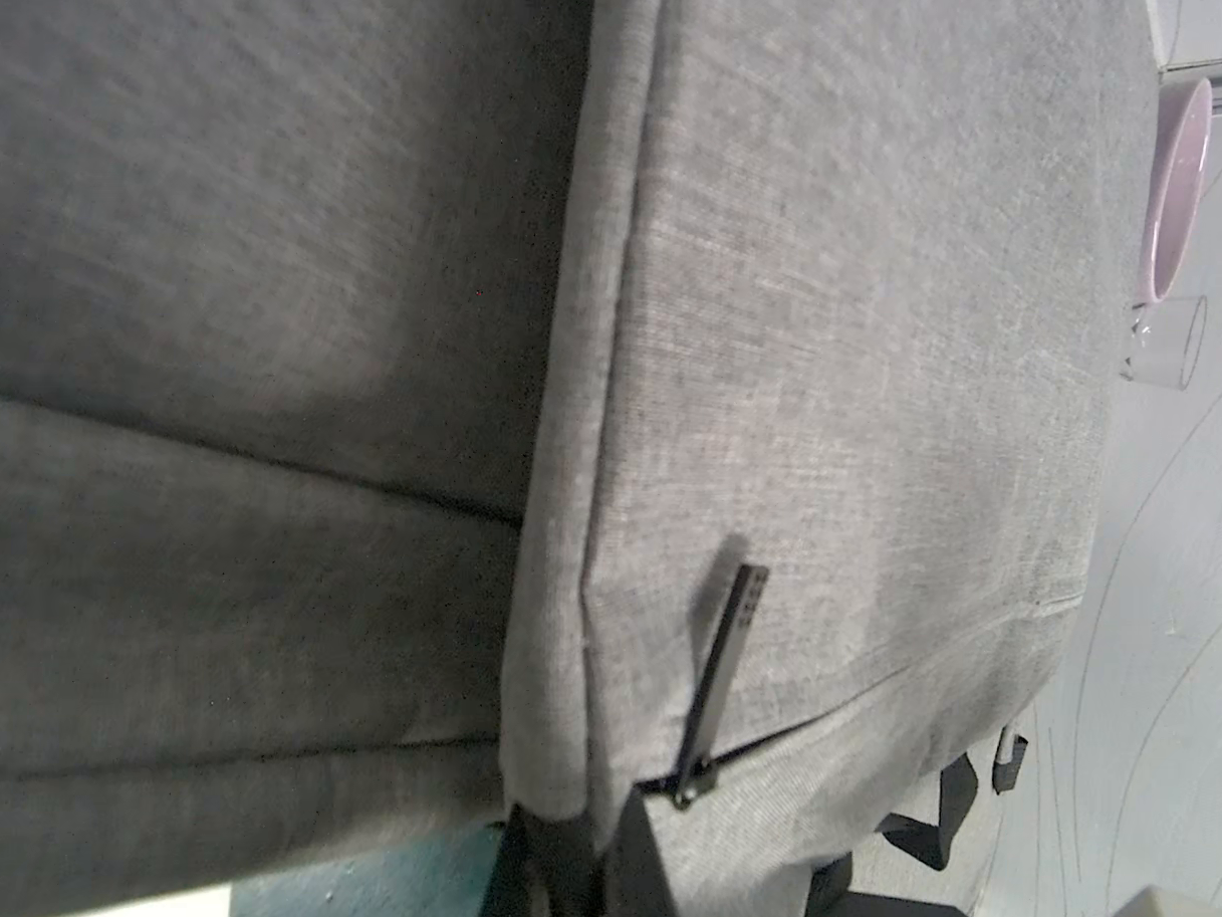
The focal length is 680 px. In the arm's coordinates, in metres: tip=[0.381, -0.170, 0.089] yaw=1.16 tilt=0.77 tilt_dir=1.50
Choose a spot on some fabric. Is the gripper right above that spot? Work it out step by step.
Fabric: at (858, 195)
Spot straight below the gripper: (477, 771)
Gap right in the image: about 0.056 m
Gap up in the image: about 0.086 m
Image right, in the arm's axes = (cos(yaw), sin(yaw)) = (cos(1.16), sin(1.16)) = (0.399, 0.917)
Image up, in the arm's axes = (-sin(yaw), cos(yaw)) = (-0.917, 0.399)
Move = gap right * image right + gap up * image up = 0.056 * (0.399, 0.917) + 0.086 * (-0.917, 0.399) = (-0.057, 0.086) m
Goal = tip + move = (0.381, -0.170) + (-0.057, 0.086) = (0.324, -0.084) m
Length of the move = sqrt((-0.057)^2 + 0.086^2) = 0.103 m
Lined up (within 0.02 m)? 0.103 >= 0.02, so no
